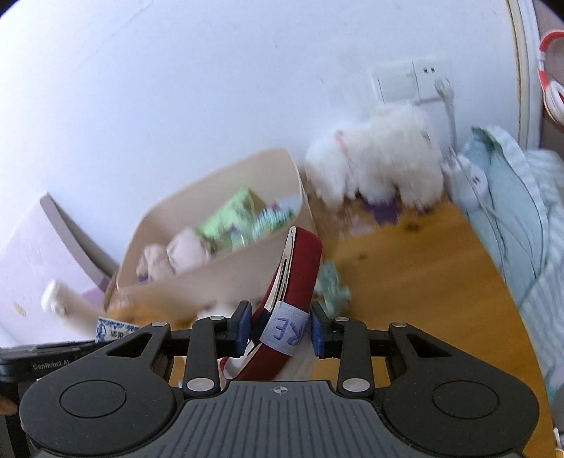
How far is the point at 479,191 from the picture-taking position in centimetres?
34.3

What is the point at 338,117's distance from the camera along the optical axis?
0.426 meters

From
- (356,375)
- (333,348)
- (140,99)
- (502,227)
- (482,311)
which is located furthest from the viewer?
(140,99)

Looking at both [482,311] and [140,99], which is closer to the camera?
[482,311]

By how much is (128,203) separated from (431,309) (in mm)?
619

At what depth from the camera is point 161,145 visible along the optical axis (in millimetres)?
448

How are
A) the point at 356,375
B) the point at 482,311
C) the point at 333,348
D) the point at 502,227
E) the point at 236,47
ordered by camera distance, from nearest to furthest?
the point at 356,375 → the point at 333,348 → the point at 482,311 → the point at 502,227 → the point at 236,47

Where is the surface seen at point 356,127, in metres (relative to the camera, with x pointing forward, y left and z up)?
(0.355, -0.115, 0.182)

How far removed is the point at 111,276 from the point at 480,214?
0.955 meters

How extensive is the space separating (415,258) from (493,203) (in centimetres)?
20.6

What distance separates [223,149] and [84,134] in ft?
1.035

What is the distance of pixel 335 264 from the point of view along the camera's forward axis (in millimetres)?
352

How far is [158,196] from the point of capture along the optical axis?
20.92 inches

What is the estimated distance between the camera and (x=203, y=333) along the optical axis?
0.084m

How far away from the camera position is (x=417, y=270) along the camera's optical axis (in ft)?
0.964

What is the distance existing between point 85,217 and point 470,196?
84.9 centimetres

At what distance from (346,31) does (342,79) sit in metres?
0.090

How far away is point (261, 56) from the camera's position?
1.135ft

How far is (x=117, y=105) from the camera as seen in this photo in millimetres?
376

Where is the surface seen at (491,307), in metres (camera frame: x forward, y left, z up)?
(0.220, -0.236, -0.066)

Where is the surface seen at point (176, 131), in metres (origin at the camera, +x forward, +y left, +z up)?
(0.432, 0.192, 0.218)

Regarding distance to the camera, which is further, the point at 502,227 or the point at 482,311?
the point at 502,227

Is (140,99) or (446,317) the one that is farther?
(140,99)
